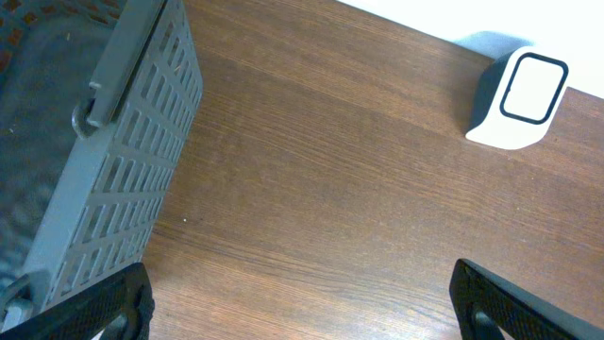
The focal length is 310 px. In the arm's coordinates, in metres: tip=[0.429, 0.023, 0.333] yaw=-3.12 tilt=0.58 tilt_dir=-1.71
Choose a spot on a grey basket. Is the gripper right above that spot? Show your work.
Grey basket: pixel (101, 76)
Spot straight below the gripper: (278, 221)
Offset right in the picture ≈ -0.105 m
Offset up in the picture ≈ 0.093 m
Picture right, in the arm's axes = (cos(yaw), sin(yaw)) = (cos(-3.12), sin(-3.12)) = (-1.000, -0.022)
Picture up, in the arm's axes = (-sin(yaw), cos(yaw)) = (0.022, -1.000)
Move = offset right × picture right + offset up × picture up = -0.105 × (-1.000, -0.022) + 0.093 × (0.022, -1.000) = (0.107, -0.091) m
Goal = tip + move = (0.429, 0.023) + (0.107, -0.091) = (0.536, -0.068) m
Distance to move = √(0.107² + (-0.091)²) = 0.140 m
Lined up (within 0.02 m)? 0.140 ≥ 0.02, so no
